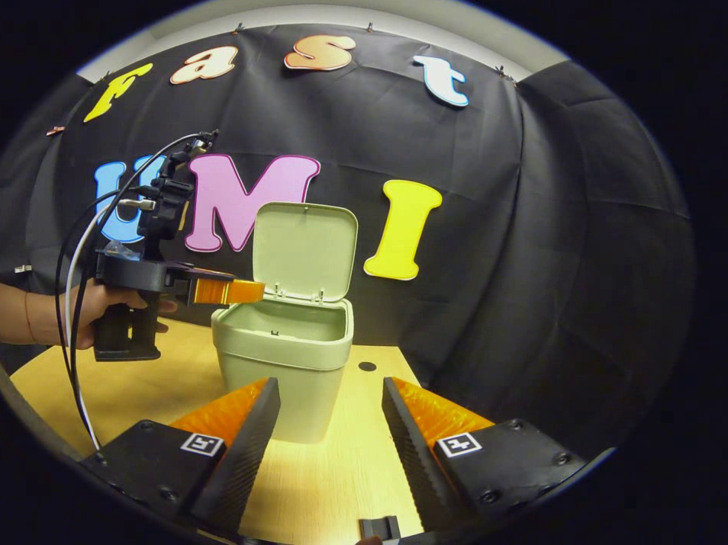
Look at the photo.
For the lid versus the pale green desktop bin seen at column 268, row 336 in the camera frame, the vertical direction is up.
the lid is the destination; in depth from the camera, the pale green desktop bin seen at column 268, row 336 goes farther
